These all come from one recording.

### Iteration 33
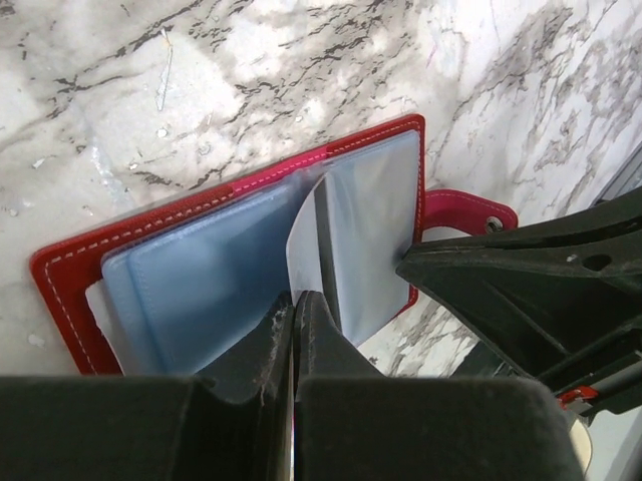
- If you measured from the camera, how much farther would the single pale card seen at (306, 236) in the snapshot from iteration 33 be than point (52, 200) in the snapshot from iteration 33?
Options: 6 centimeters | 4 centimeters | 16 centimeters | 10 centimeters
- 6 centimeters
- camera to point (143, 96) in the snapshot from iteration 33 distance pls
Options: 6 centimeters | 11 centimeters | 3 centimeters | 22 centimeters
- 11 centimeters

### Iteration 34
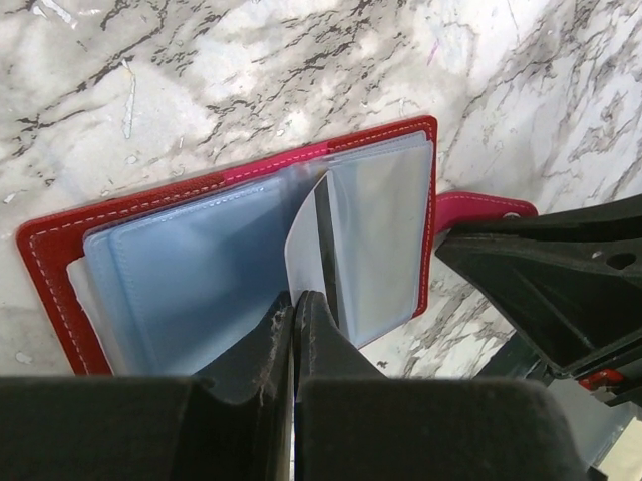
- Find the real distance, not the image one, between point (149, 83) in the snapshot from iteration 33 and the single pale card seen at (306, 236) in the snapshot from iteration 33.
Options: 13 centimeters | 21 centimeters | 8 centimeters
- 8 centimeters
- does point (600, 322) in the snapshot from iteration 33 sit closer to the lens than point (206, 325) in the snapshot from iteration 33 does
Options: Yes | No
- No
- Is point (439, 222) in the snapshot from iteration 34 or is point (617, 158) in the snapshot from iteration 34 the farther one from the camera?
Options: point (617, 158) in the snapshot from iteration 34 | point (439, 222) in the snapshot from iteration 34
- point (617, 158) in the snapshot from iteration 34
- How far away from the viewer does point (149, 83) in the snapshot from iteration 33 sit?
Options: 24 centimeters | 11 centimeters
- 11 centimeters
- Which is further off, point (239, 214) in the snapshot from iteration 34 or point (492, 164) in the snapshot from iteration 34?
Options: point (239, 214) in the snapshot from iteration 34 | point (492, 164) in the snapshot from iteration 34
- point (492, 164) in the snapshot from iteration 34
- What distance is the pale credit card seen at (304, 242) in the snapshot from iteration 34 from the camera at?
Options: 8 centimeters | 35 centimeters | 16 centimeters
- 16 centimeters
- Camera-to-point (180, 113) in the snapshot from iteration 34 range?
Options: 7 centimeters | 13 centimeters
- 13 centimeters
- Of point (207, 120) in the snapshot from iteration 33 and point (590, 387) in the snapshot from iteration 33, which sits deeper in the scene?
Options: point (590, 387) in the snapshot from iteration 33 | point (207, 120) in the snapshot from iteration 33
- point (590, 387) in the snapshot from iteration 33
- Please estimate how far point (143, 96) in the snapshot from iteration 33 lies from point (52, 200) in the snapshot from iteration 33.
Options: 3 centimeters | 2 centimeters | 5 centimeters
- 3 centimeters
